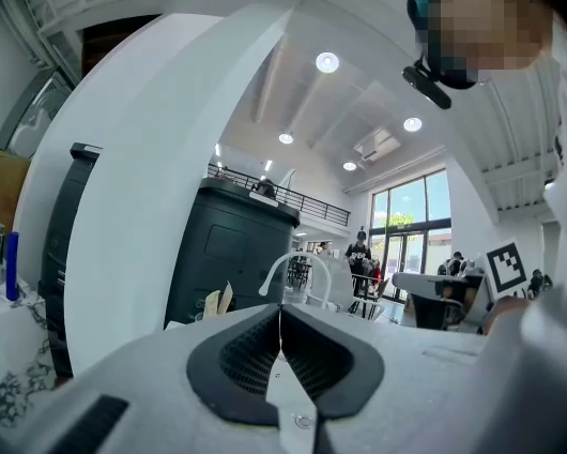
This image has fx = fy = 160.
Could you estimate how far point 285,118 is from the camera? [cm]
525.1 centimeters
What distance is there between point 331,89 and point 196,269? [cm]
561.4 centimeters
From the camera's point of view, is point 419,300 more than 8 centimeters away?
yes
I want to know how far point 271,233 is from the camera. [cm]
71.6 centimeters
